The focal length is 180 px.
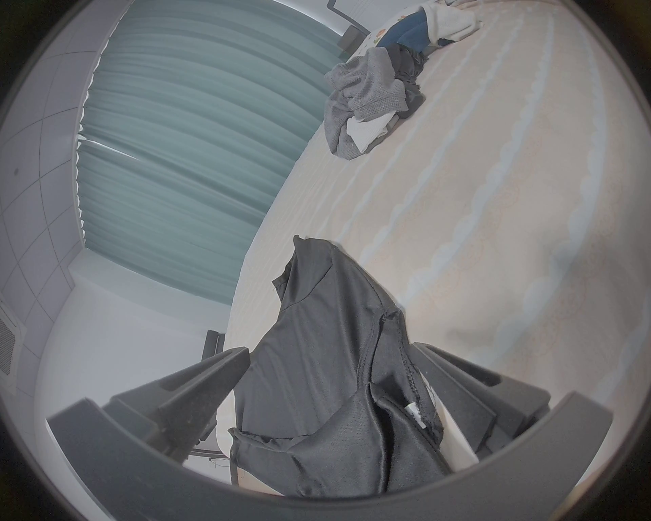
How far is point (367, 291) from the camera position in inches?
7.21

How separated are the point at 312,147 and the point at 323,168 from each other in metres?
0.49

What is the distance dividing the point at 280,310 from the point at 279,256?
0.719ft

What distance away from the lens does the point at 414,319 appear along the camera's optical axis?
5.25 inches

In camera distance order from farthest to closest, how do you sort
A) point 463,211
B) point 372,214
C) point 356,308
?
point 372,214 > point 356,308 > point 463,211

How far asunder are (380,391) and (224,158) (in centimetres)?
171.4

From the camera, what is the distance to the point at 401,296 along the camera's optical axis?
15.1 cm

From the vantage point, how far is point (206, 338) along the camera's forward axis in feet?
6.36

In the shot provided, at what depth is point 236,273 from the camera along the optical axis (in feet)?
6.81

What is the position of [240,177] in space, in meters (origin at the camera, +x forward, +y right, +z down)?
(1.363, -0.739, -0.730)

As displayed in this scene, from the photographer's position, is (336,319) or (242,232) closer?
(336,319)

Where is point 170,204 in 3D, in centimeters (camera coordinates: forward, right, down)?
(133.6, -152.5, -55.4)

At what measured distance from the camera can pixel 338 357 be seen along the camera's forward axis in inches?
7.00

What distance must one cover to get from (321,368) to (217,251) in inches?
80.27

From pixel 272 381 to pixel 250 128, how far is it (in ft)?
5.26

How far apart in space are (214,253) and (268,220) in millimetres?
1154

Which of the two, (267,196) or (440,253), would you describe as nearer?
(440,253)

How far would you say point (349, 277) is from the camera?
0.22 metres

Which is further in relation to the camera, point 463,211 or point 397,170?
point 397,170

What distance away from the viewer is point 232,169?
1.30 meters

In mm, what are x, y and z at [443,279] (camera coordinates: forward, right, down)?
(124, 95, 15)

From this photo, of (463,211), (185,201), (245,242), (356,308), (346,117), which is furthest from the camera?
(245,242)

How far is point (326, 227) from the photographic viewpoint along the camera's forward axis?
330 millimetres
